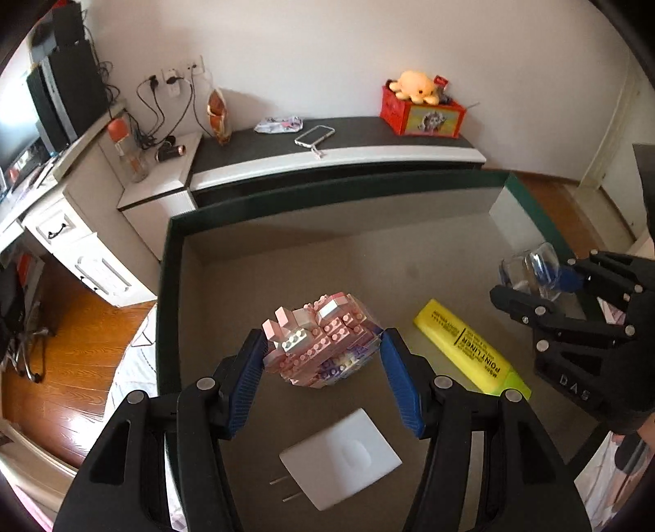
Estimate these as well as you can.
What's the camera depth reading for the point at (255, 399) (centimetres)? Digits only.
12.6

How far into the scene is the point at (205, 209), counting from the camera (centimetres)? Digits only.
13.6

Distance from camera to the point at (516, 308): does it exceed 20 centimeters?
no

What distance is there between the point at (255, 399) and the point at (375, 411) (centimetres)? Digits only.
6.8

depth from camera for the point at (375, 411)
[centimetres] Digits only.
12.3

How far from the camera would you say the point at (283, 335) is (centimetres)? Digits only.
9.3

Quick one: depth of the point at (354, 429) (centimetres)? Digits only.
10.1

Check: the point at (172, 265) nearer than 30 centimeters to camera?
yes

